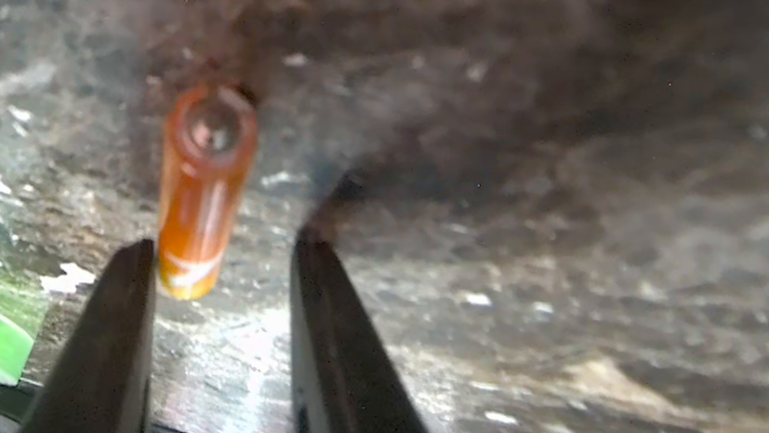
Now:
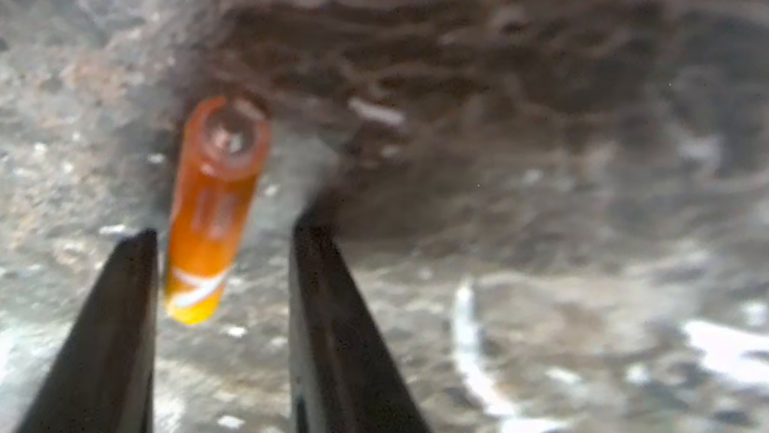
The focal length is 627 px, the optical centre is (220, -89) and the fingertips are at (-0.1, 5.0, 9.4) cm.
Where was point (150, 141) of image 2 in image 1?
[278, 34]
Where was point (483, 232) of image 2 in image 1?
out of view
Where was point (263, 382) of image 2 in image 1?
[531, 366]
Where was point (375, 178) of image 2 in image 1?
[658, 4]
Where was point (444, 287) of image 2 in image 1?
out of view
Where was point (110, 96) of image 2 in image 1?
out of view
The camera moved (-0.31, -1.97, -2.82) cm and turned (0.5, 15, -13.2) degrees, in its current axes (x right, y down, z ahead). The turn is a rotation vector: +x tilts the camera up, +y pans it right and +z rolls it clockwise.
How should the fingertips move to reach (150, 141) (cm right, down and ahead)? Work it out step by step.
In image 1: (278, 34)
Lens distortion: small
Without the rotation = (278, 34) rotated by (-0.5, -15, 13.2) degrees = (83, 33)
Disparity in y = 33 - 141 = -108 px
Pixels from centre = 33 - (-89) = 122 px
Depth = (focal length × move down - pixels from centre × move ahead) / disparity = (627 × (-1.97) - 122 × (-2.82)) / (-108) = (-1235.19 - (-344.04)) / (-108) = -891.15 / (-108) = 8.3 cm
Right of the camera ≈ -0.9 cm
Down from the camera ≈ 2.8 cm
Offset = (right, down, depth) - fingertips = (-0.9, 2.8, 8.3) - (-0.1, 5.0, 9.4) = (-0.8, -2.2, -1.1) cm
Would the fingertips close on that exact spot? no
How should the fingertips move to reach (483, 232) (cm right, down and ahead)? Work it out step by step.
In image 1: out of view, so can't triangulate
Depth ≈ 8.2 cm
Right of the camera ≈ 3.4 cm
Down from the camera ≈ 3.9 cm
Offset = (right, down, depth) - fingertips = (3.4, 3.9, 8.2) - (-0.1, 5.0, 9.4) = (3.5, -1.1, -1.2) cm
Would the fingertips close on that exact spot? maybe
